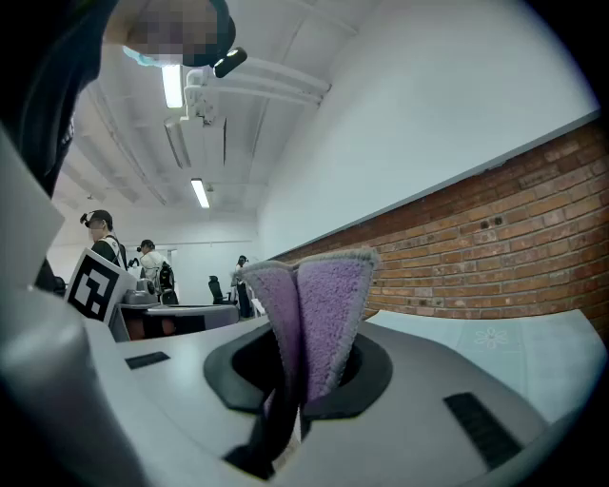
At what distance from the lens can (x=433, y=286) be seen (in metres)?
0.605

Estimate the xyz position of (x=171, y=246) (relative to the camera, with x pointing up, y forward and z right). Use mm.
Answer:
(-162, 3009, -3455)

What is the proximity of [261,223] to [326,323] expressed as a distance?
378.2 cm

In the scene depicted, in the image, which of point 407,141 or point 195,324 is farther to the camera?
point 407,141

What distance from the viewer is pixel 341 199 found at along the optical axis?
106.3cm

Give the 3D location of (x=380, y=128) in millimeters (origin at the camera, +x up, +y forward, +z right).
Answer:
(676, 682, 462)

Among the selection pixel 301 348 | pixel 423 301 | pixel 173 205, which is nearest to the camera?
pixel 301 348

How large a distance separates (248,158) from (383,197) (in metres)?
2.399

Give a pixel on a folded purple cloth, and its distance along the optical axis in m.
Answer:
(313,318), 0.075 m

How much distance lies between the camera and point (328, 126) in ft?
3.624

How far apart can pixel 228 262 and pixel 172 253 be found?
1.552m

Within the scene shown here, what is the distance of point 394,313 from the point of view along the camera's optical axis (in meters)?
0.796

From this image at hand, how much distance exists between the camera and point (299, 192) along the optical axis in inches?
66.59

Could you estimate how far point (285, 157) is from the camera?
204.2 cm

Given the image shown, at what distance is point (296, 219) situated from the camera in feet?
5.855

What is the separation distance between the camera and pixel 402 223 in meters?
0.776

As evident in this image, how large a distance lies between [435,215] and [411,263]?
0.306m

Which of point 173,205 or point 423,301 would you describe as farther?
point 173,205
